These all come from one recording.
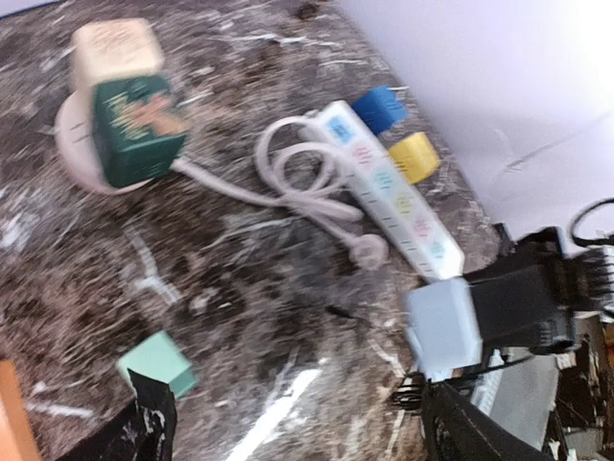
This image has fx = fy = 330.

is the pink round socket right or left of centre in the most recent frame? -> Left.
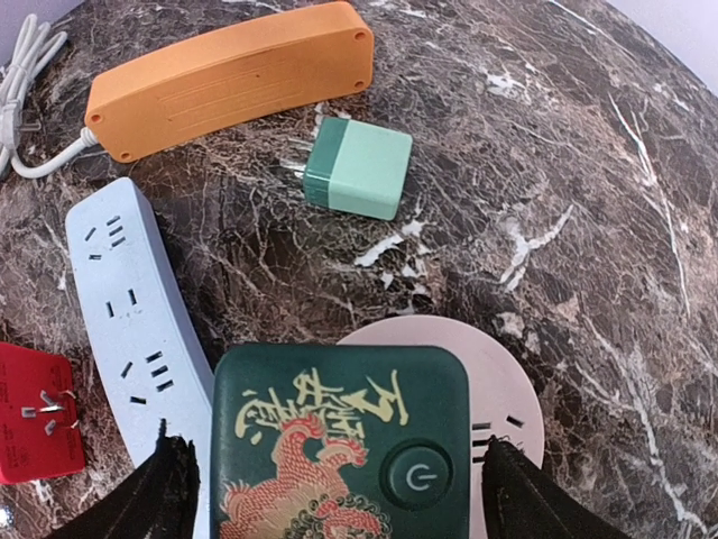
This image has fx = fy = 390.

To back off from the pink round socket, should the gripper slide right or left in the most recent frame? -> Left.
